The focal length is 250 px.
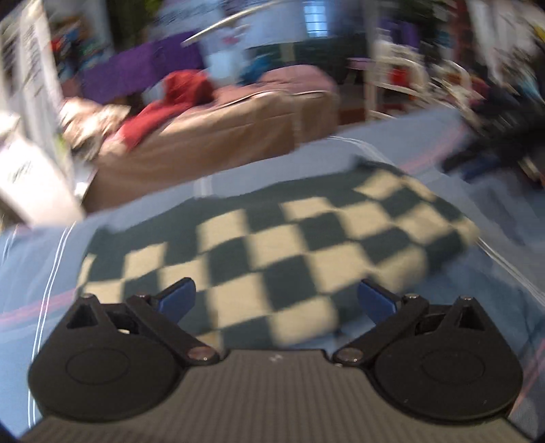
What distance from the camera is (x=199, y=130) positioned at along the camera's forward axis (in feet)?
3.143

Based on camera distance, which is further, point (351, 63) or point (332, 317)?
point (351, 63)

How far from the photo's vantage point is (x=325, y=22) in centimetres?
305.9

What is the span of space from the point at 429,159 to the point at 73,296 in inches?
23.08

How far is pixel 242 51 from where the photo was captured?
299.9 centimetres

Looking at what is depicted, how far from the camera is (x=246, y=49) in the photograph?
300.7 centimetres

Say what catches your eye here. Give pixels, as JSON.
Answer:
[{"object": "green-and-cream checked knitted cloth", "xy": [272, 245]}]

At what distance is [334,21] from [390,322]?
4.368 meters

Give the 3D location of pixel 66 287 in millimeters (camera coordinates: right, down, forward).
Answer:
(-304, 101, 269)

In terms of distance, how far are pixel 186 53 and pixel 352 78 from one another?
107.28 inches

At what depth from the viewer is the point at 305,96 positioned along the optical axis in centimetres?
103.3

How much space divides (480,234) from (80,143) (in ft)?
4.097

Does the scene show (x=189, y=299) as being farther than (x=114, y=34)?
No

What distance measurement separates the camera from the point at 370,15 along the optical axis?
110.74 inches

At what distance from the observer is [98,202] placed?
96.0 centimetres

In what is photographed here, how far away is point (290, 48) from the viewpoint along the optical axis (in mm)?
2938

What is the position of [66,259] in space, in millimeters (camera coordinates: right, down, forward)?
(-344, 68, 314)

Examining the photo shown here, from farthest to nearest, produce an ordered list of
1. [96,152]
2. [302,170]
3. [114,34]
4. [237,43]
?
[237,43], [114,34], [96,152], [302,170]
